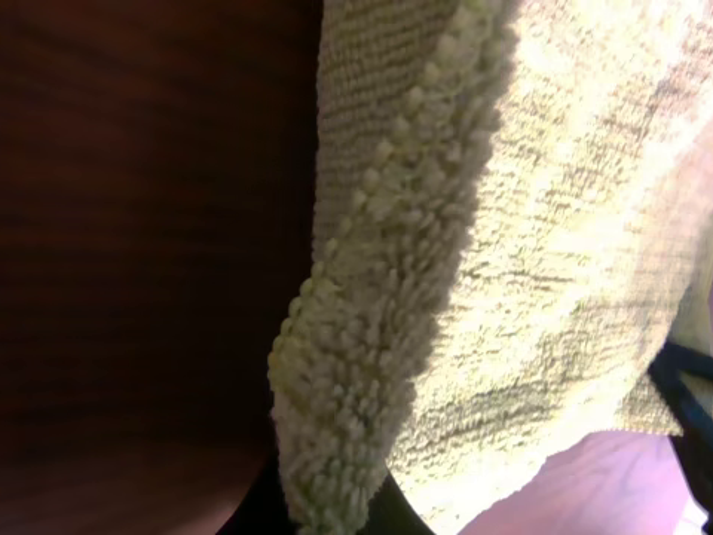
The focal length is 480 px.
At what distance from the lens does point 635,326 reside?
208 millimetres

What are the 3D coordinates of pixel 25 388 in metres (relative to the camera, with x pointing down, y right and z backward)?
(0.016, -0.043, -0.058)

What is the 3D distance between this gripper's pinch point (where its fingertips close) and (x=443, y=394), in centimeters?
4.3

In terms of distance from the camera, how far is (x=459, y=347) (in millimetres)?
124

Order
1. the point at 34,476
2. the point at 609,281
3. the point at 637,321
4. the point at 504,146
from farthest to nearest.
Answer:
the point at 637,321 > the point at 609,281 > the point at 504,146 > the point at 34,476

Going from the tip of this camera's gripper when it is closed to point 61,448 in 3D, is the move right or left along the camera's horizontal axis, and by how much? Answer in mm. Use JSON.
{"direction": "left", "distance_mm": 32}

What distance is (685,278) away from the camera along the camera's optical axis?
0.239 m

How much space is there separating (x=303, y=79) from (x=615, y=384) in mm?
191

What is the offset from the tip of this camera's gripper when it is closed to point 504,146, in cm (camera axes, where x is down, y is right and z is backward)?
(-6.1, 4.2, -1.7)

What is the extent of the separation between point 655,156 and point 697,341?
0.145m

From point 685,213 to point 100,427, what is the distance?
9.18 inches

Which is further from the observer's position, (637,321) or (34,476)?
(637,321)

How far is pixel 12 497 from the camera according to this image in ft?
0.202

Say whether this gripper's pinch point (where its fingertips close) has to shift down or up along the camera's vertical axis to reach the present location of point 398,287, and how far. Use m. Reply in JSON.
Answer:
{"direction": "up", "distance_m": 0.031}

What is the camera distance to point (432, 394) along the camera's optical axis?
0.122 metres

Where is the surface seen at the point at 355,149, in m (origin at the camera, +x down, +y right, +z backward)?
(-0.018, 0.000, -0.075)

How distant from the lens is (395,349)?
0.072m

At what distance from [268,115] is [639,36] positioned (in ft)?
0.394

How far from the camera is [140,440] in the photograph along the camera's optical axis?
0.073 m

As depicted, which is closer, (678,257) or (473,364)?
(473,364)

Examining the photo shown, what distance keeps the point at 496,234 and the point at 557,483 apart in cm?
16.6

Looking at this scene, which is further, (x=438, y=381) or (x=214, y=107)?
(x=438, y=381)

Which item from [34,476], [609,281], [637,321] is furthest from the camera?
[637,321]

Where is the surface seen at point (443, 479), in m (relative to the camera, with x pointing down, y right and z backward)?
(0.058, 0.023, -0.134)

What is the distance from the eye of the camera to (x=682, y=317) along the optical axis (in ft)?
0.814

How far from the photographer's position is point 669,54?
6.02 inches

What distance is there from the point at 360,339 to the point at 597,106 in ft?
0.344
